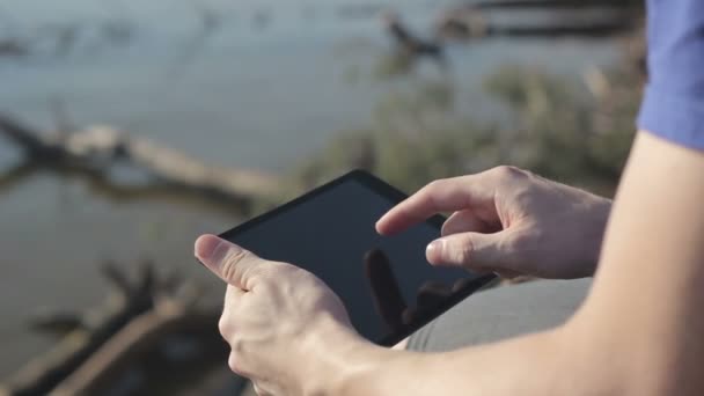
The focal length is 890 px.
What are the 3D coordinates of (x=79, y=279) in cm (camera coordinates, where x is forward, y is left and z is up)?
(502, 155, -46)

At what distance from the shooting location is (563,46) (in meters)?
8.46

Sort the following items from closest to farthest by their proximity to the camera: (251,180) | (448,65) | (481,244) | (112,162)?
(481,244)
(251,180)
(112,162)
(448,65)

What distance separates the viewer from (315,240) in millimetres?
1260

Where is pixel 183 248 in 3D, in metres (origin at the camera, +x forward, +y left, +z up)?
(5.29, 1.01, -0.30)

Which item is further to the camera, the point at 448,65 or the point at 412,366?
the point at 448,65

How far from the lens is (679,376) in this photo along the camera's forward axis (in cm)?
69

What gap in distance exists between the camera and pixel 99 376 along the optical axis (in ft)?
12.0

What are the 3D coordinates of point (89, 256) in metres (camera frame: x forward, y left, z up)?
(5.27, 1.56, -0.35)

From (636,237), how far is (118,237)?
16.8 feet

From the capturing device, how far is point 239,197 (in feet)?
18.6

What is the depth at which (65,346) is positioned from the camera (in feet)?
13.0

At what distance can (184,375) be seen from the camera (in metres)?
4.07

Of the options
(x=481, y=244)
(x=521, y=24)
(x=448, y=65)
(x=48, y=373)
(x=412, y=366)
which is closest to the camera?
(x=412, y=366)

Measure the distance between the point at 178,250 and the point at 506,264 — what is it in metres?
4.27

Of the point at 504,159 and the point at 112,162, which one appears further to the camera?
the point at 112,162

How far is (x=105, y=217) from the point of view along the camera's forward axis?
5945 millimetres

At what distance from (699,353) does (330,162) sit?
4.19 m

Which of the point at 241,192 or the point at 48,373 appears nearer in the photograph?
the point at 48,373

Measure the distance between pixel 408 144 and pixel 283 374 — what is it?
11.3 feet

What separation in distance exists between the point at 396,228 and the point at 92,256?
4313 millimetres

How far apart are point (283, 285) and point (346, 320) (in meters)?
0.10

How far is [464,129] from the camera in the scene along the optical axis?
458 centimetres
